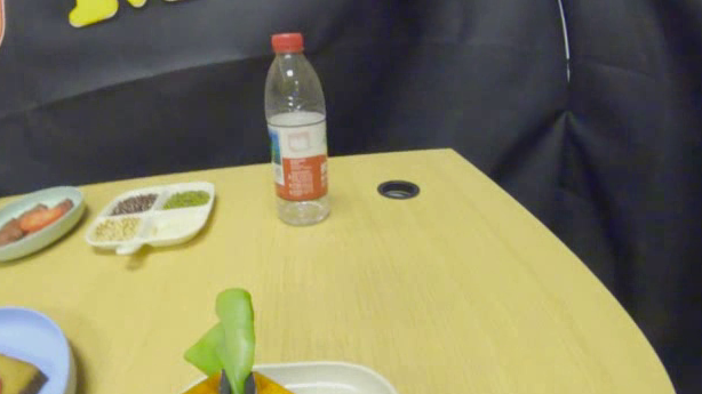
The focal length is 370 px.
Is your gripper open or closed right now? My gripper is closed on something green and leafy.
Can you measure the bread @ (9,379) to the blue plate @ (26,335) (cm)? approx 7.3 centimetres
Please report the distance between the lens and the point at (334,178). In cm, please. 57.2 centimetres, roughly.
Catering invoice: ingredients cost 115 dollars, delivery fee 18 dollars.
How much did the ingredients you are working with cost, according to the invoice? 115 dollars
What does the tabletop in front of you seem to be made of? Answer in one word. Wood
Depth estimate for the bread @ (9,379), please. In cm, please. 14.3 centimetres from the camera.
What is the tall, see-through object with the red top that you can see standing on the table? It is a plastic bottle.
